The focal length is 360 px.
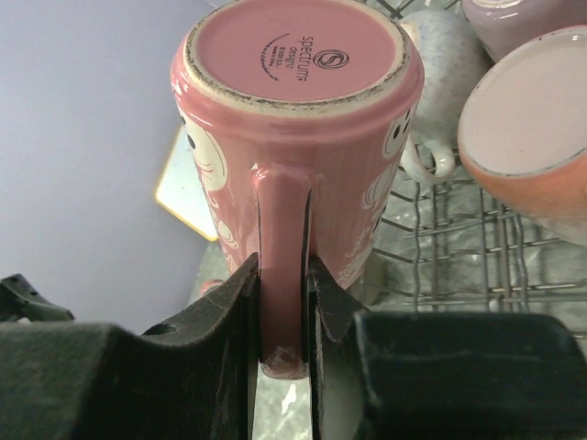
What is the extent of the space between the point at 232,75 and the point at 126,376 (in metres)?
0.090

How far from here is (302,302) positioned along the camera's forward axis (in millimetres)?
121

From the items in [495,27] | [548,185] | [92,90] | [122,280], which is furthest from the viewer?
[122,280]

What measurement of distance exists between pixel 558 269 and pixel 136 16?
854 mm

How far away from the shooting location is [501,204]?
10.49 inches

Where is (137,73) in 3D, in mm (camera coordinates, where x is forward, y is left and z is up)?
(764, 349, 307)

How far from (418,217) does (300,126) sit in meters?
0.255

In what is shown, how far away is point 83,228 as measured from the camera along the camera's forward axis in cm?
76.9

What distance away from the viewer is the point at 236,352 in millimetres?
85

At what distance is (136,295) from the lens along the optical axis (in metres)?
0.842

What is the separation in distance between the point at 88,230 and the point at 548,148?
2.762 feet

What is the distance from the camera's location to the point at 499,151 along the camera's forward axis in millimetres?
172

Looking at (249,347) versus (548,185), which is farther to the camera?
(548,185)

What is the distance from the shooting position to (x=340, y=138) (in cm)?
10.2

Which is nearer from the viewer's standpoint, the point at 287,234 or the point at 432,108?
the point at 287,234

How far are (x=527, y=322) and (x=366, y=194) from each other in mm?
90

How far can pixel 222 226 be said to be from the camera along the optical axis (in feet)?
0.464

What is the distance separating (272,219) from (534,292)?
0.205 m

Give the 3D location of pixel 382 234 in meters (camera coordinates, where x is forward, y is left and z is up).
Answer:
(0.364, -0.083, -0.017)

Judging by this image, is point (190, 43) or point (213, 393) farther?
point (190, 43)

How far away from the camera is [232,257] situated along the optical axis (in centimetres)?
15.8

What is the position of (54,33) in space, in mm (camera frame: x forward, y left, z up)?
(692, 477, 357)

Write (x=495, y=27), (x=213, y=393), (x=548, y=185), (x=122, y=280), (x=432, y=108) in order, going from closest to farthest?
(x=213, y=393) < (x=548, y=185) < (x=495, y=27) < (x=432, y=108) < (x=122, y=280)
